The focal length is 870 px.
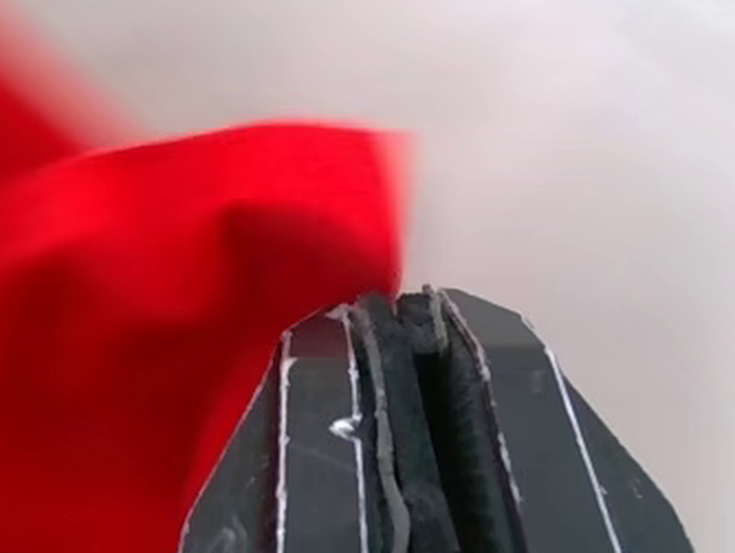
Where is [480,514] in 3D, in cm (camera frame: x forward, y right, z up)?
(6.4, 0.8, -1.7)

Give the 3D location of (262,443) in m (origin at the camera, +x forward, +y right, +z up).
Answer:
(0.067, -0.008, -0.013)

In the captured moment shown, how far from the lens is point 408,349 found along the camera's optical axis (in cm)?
7.9

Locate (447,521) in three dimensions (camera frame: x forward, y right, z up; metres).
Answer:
(0.063, 0.006, -0.018)

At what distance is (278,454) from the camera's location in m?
0.066

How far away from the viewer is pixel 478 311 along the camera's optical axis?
0.271 feet

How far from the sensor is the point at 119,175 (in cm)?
10.7

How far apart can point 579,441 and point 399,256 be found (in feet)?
0.183

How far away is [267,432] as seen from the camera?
0.225 ft

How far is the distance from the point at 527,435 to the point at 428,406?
0.043ft

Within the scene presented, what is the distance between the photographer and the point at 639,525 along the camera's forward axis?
0.063m

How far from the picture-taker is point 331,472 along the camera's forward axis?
6.4 cm

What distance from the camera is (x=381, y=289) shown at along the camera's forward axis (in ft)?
0.331

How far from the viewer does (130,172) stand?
0.107m
